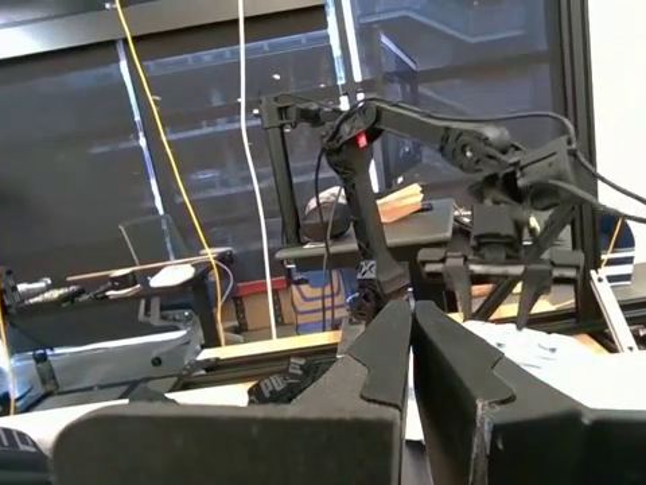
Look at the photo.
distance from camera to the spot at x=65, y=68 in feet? 10.2
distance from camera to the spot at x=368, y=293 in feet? 2.4
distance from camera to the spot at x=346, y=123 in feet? 2.3
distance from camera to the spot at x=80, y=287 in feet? 7.2
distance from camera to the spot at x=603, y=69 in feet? 9.2
